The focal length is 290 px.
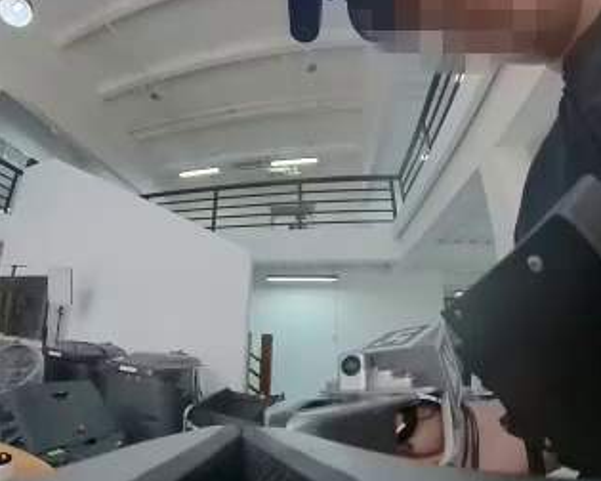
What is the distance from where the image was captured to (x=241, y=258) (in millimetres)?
2727

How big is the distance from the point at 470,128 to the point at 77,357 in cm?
334.1

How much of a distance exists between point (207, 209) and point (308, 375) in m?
3.414

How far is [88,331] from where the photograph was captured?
8.176ft

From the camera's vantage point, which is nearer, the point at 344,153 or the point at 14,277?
the point at 14,277

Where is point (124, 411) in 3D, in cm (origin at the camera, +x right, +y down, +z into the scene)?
(-112.3, 112.4, 145.2)

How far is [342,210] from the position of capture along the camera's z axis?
14.946 ft

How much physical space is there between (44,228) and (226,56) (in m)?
4.279

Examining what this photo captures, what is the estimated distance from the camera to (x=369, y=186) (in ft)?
15.671

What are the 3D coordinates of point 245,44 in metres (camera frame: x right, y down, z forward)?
(-0.857, -3.572, 4.720)

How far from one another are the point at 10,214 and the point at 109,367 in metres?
4.085

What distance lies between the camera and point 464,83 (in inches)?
71.00

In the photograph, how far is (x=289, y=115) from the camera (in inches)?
245.31

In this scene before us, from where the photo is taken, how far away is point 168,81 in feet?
17.146

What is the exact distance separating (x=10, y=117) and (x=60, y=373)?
22.066ft

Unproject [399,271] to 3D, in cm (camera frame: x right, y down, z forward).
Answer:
(181.9, 54.8, 525.7)

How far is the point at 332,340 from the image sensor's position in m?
4.882

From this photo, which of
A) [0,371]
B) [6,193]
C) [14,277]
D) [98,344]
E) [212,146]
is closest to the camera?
[0,371]

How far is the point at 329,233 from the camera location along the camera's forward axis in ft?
13.764

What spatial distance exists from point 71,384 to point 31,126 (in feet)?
23.674

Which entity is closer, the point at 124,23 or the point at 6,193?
the point at 6,193

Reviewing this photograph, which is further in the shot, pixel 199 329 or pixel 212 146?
pixel 212 146

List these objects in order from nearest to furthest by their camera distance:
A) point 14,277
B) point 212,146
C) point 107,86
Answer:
point 14,277
point 107,86
point 212,146
